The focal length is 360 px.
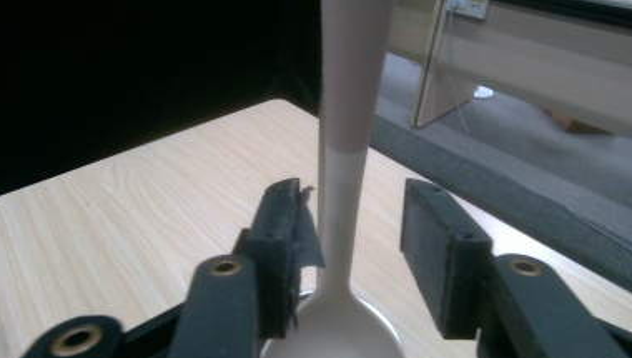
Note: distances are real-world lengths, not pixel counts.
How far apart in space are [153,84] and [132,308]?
2.619ft

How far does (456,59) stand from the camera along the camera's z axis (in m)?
1.71

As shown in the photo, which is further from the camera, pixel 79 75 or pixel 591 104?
pixel 591 104

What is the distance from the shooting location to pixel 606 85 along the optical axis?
1.39 metres

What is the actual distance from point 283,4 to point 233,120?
2.751 feet

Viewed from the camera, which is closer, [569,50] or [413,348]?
[413,348]

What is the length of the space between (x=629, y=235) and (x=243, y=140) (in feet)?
5.62

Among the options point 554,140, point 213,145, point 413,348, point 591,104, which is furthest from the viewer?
point 554,140

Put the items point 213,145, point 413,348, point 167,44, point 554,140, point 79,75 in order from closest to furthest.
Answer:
point 413,348 < point 213,145 < point 79,75 < point 167,44 < point 554,140

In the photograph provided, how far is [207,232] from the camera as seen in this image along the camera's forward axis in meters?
0.45

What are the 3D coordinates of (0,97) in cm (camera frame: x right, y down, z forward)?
(-64.3, -16.6, 73.9)

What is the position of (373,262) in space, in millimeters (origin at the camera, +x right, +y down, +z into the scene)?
(68, 99, 428)

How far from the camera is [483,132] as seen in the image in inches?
81.84

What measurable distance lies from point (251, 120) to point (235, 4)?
670mm

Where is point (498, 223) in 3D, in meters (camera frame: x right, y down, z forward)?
(0.247, 0.061, 0.486)

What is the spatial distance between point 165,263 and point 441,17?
5.368ft

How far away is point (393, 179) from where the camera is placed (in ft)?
1.82

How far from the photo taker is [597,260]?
1395mm

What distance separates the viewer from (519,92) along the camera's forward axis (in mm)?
1605

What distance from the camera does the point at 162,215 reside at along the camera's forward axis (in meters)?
0.47

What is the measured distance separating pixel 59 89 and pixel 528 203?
1775 mm

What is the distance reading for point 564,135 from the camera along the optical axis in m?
2.09

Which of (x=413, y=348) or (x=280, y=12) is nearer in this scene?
(x=413, y=348)
